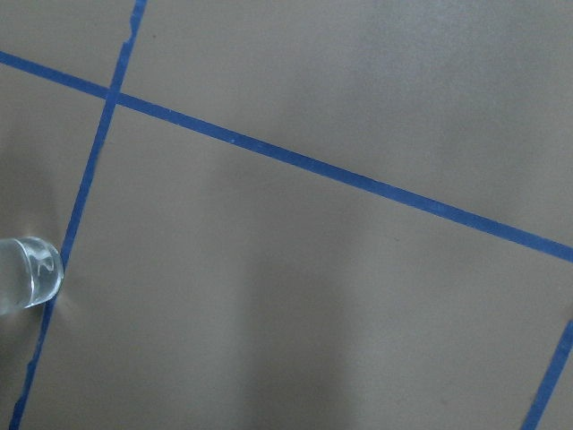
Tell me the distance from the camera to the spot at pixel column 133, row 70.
around 34.8 cm
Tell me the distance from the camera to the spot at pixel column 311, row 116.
around 32.6 cm
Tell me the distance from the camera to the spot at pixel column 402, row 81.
around 31.3 cm
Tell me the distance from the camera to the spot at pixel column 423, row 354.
around 32.1 cm
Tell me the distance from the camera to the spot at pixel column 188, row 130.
around 34.3 cm
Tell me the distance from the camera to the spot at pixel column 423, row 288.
around 31.8 cm
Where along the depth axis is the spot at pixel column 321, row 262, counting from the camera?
around 33.0 cm
